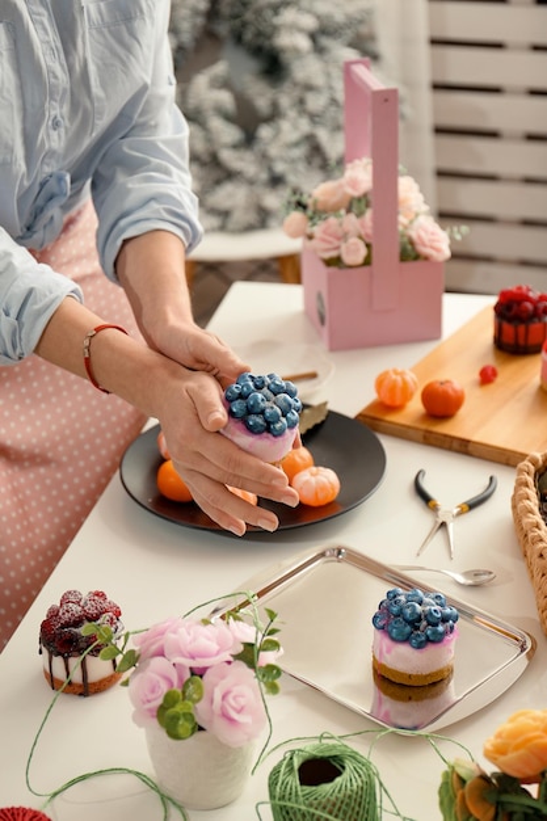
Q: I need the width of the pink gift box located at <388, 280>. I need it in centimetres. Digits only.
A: 16
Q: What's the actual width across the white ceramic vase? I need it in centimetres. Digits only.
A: 8
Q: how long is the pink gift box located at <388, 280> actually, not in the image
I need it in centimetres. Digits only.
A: 33
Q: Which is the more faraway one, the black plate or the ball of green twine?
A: black plate
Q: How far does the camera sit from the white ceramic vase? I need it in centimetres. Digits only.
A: 136
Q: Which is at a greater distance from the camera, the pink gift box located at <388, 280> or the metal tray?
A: pink gift box
